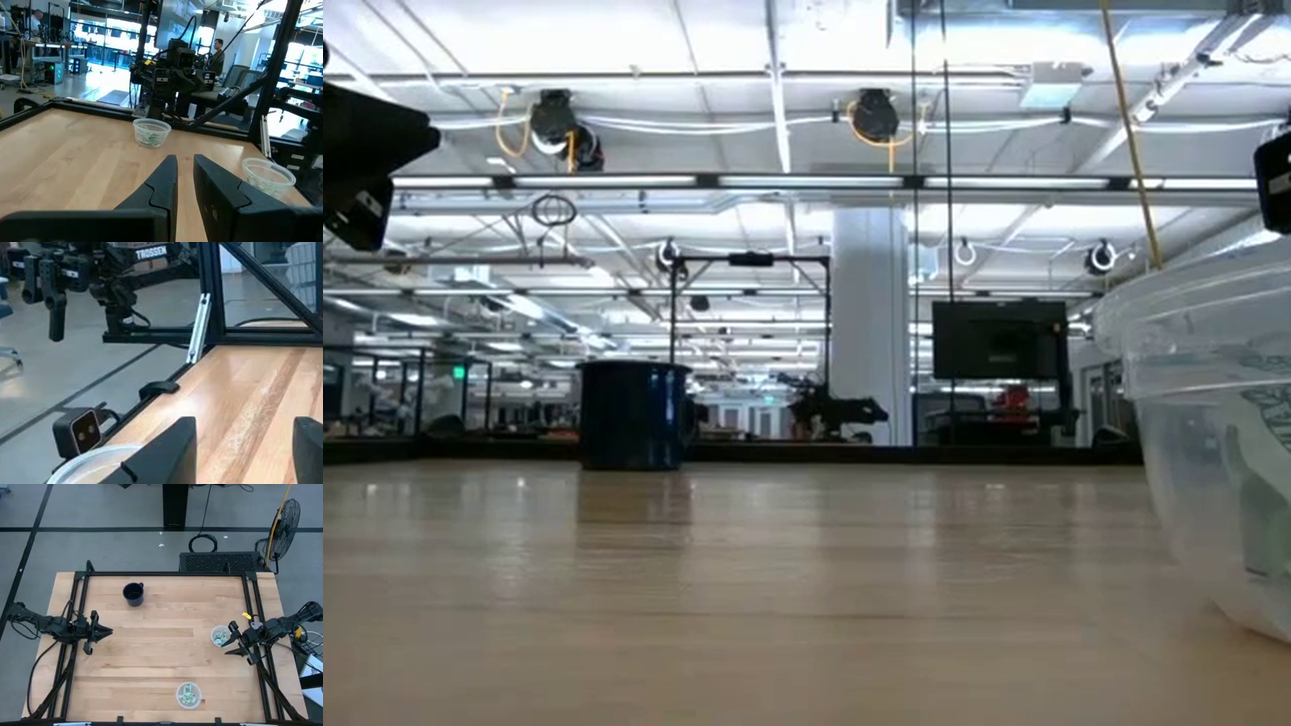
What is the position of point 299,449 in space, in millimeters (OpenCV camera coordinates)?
(34, 21, 95)

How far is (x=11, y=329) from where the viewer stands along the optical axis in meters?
5.293

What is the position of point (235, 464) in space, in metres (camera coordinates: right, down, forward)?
(0.077, 0.106, 0.404)

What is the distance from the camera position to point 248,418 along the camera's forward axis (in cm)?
49.8

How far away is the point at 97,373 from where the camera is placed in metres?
3.386

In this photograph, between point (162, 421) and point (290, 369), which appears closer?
point (162, 421)

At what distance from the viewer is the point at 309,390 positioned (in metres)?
0.550

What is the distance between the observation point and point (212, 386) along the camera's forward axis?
610 millimetres

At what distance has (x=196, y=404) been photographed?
557mm

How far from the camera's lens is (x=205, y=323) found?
2.532 feet

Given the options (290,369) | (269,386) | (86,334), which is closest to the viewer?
(269,386)

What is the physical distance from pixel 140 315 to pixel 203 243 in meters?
0.258

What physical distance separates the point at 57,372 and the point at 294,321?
2.950 metres

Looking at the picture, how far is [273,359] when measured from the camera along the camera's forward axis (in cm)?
68.7

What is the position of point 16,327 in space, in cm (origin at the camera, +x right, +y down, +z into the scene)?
(-184.5, -45.7, 532.8)

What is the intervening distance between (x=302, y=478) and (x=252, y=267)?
0.697 metres

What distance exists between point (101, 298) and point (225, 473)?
599mm

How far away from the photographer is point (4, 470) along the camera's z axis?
2.156 metres

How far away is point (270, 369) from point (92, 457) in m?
0.378

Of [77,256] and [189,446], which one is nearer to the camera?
[189,446]

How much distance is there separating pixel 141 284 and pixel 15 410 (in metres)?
2.259

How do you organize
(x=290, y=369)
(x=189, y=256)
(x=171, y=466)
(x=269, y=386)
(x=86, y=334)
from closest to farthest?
1. (x=171, y=466)
2. (x=269, y=386)
3. (x=290, y=369)
4. (x=189, y=256)
5. (x=86, y=334)

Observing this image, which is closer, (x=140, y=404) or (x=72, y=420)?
(x=72, y=420)
